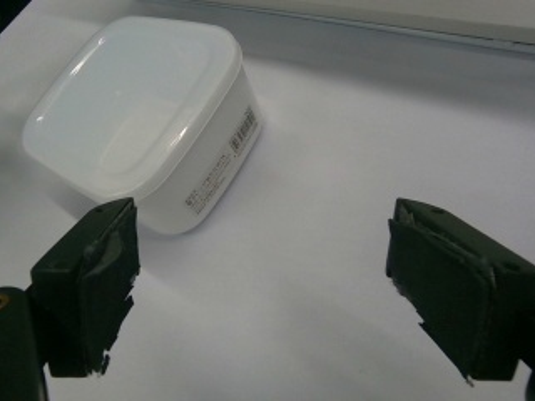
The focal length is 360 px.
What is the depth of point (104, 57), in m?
0.23
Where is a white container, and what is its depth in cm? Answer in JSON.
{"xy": [144, 122], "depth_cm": 18.5}
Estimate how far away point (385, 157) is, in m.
0.20
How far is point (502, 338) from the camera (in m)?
0.07
